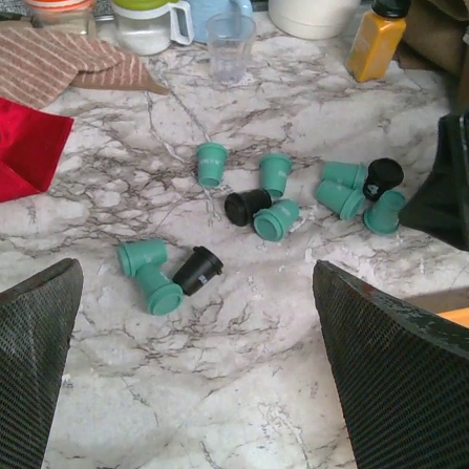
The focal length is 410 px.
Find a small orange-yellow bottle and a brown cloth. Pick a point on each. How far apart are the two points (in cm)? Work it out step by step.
Small orange-yellow bottle: pixel (381, 30), depth ≈ 49.8 cm
Brown cloth: pixel (28, 64), depth ≈ 51.1 cm
Offset in the image plane ≈ 43.8 cm
Depth offset = 51.1 - 49.8 = 1.3 cm
Straight-line distance = √(offset in the image plane² + depth offset²) = √(43.8² + 1.3²) = 43.8 cm
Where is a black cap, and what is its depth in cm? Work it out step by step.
Location: (390, 4)
Opposite edges: (371, 4), (409, 4)
Size in the image = 409 - 371 = 38 px
Physical size ≈ 4.3 cm
Distance = focal length · physical size / size in the image = 410 · 4.3 / 38 = 46.4 cm
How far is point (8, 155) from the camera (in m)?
0.477
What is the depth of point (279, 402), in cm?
34.2
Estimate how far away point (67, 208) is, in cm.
44.3
